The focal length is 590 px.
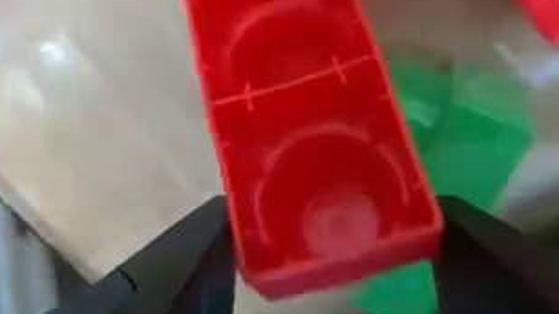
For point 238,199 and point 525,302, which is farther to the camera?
point 238,199

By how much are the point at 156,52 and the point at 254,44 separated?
0.231ft

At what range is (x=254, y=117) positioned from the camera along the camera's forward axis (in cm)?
9.8

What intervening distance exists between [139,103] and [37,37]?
3.7 cm

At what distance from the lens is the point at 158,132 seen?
7.31 inches

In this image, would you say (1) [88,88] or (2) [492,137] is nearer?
(2) [492,137]

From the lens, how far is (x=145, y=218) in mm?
203

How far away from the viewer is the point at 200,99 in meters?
0.18

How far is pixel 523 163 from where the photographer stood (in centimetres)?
16.8

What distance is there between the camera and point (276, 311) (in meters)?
0.21

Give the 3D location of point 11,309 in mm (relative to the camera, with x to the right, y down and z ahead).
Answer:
(-86, 49, 192)

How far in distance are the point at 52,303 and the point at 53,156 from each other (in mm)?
50

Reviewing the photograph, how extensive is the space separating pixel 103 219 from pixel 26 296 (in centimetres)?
3.4

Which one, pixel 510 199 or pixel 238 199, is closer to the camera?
pixel 238 199

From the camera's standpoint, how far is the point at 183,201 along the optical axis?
0.647 feet

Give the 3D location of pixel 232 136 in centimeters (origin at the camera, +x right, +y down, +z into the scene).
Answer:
(-0.8, -0.4, 9.9)

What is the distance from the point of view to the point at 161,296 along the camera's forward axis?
0.222 feet
